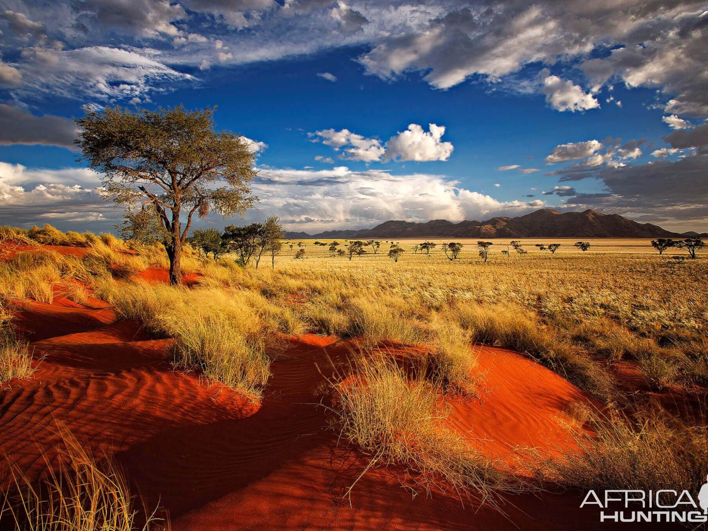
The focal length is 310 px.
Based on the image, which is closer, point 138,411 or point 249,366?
point 138,411

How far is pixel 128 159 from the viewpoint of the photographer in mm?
13343

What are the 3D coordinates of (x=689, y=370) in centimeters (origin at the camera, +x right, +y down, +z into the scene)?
(825, 261, 795)

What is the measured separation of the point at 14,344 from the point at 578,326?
16342 mm

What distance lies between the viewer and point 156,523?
229 cm

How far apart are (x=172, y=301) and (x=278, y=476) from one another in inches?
310

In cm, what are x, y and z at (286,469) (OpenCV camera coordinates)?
(-66, 197, 291)

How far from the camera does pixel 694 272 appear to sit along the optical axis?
1219 inches

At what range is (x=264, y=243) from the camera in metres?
29.3

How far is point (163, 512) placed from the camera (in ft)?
7.94

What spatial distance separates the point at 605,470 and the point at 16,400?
264 inches

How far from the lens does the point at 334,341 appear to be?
875 centimetres

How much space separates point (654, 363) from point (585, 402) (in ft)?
8.46

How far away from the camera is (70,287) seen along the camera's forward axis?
11.1m

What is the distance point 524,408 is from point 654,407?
9.08ft

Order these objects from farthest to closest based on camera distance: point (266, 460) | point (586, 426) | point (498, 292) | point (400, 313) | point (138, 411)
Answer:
point (498, 292)
point (400, 313)
point (586, 426)
point (138, 411)
point (266, 460)

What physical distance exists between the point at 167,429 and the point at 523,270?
38182 mm

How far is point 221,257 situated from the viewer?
105ft

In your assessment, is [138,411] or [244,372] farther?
[244,372]

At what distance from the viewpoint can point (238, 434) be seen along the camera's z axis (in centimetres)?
381

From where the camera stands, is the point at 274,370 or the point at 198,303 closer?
the point at 274,370

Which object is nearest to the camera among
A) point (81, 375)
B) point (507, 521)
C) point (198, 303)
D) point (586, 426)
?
point (507, 521)

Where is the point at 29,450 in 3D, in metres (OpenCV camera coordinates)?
(-3.32, 1.90, 2.96)
